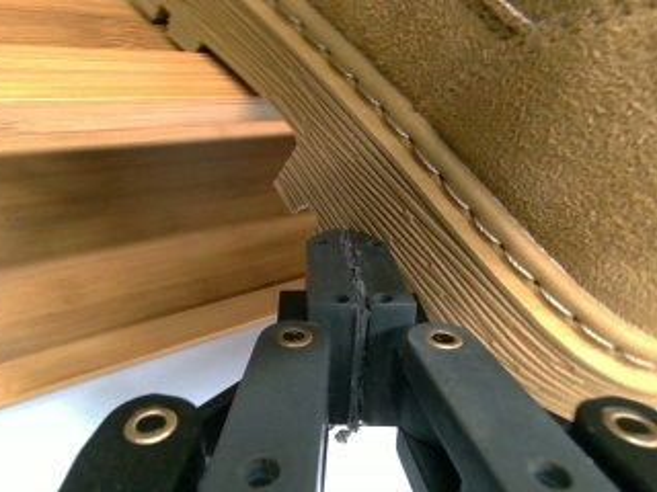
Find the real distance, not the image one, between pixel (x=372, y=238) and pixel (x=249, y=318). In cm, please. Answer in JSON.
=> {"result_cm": 19.9}
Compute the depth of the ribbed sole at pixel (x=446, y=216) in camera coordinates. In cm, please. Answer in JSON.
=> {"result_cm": 9.1}
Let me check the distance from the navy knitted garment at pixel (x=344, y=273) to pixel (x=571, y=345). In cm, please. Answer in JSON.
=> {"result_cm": null}
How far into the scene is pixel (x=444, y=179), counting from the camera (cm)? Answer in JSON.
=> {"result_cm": 9.1}
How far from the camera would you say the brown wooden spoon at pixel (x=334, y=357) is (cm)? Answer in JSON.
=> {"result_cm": null}
